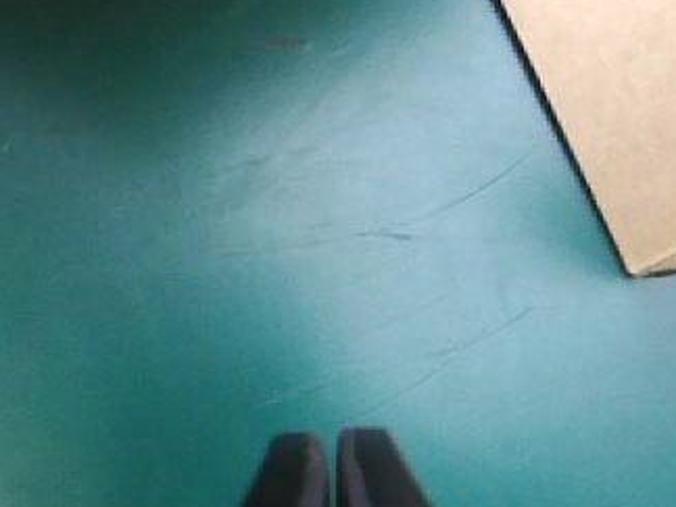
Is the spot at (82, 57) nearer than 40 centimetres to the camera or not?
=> yes
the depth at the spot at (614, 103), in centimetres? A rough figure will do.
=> 19
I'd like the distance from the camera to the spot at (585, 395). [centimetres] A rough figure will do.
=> 19
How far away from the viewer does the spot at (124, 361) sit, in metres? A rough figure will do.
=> 0.18
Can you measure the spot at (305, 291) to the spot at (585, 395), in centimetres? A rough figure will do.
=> 6
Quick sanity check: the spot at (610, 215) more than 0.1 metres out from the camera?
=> yes
